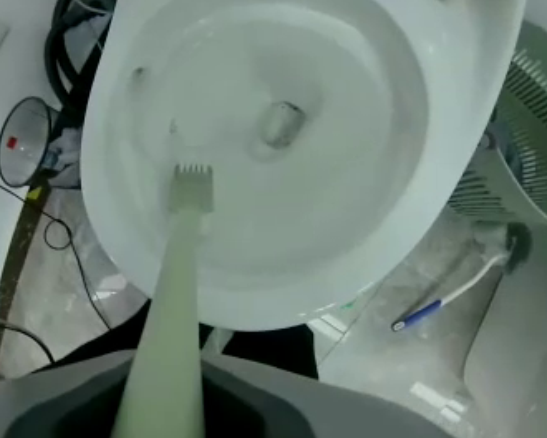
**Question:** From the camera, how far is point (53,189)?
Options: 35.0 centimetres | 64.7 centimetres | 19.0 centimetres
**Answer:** 64.7 centimetres

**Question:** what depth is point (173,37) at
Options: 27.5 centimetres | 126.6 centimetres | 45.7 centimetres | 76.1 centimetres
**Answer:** 27.5 centimetres

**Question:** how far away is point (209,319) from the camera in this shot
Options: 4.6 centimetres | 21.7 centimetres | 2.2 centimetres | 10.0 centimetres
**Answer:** 21.7 centimetres

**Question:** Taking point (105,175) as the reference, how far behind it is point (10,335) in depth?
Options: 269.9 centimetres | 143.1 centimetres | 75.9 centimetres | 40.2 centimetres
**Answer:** 40.2 centimetres

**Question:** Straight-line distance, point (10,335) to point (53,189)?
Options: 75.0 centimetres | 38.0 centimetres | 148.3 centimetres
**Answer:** 75.0 centimetres

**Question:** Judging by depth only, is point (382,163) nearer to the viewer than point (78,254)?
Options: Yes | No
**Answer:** Yes

